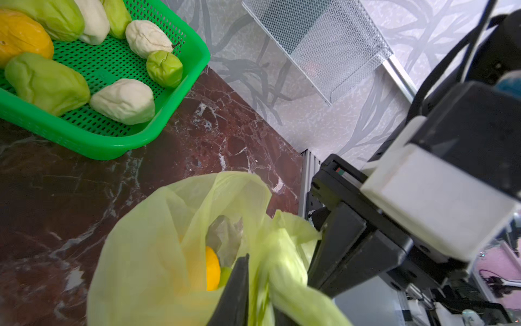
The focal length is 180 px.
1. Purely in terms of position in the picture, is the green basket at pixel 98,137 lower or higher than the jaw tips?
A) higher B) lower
A) higher
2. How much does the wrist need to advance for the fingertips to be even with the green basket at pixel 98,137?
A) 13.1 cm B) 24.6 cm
A) 13.1 cm
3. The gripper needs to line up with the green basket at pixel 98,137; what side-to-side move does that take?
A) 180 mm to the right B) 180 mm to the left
B) 180 mm to the left
